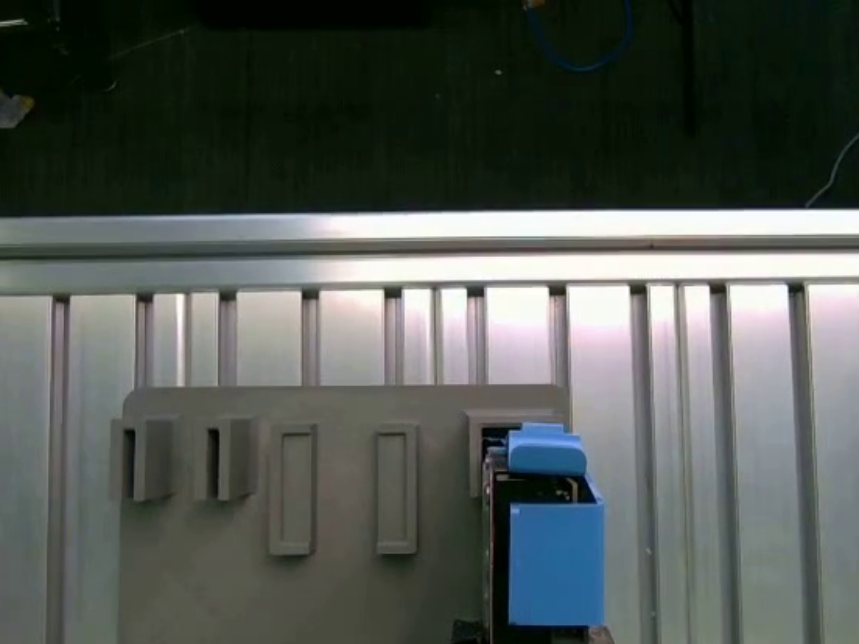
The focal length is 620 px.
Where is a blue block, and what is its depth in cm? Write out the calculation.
Pixel: (554, 537)
Endpoints: (557, 504), (557, 626)
Apparent size = 626 - 504 = 122 px
Actual size ~ 2.3 cm
Depth = focal length * actual size / apparent size = 620 * 2.3 / 122 = 11.7 cm
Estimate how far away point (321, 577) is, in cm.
28.1
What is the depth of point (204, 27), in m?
1.098
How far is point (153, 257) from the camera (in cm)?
29.3
